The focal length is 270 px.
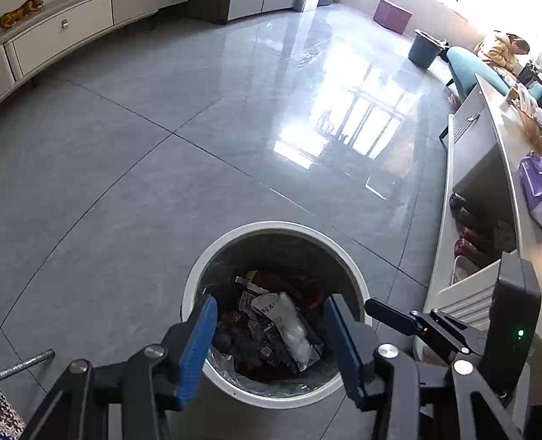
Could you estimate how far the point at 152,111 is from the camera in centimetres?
83.2

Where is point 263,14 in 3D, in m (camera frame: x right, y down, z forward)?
(-0.057, -1.597, 1.617)

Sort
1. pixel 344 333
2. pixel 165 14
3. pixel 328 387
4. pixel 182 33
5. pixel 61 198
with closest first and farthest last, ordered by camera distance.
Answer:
1. pixel 344 333
2. pixel 328 387
3. pixel 61 198
4. pixel 182 33
5. pixel 165 14

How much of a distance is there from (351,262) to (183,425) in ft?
1.520

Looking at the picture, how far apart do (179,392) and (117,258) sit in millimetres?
598

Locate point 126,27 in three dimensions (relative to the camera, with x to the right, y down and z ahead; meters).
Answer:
(-0.952, -1.298, 1.227)

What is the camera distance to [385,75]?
1405 millimetres

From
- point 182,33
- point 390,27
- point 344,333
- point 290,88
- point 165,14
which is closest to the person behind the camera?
point 344,333

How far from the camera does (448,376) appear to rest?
0.210 feet

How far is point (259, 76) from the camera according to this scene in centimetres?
106.0

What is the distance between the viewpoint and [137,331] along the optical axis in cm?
48.8

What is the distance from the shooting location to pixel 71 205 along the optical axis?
59.6 centimetres

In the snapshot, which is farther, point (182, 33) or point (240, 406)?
point (182, 33)

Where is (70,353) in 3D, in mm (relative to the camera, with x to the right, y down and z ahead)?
(-453, 294, 417)

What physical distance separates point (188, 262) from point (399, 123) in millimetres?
1110

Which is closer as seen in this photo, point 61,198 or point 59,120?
point 61,198

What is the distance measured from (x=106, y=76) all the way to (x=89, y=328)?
1.077 meters

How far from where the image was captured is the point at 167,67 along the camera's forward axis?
1001mm

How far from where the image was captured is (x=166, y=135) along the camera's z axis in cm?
78.3

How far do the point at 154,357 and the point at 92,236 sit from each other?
0.648 m

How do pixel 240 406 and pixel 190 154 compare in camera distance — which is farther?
pixel 190 154

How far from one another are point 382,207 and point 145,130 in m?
0.814

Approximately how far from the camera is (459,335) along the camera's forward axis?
17.0 cm
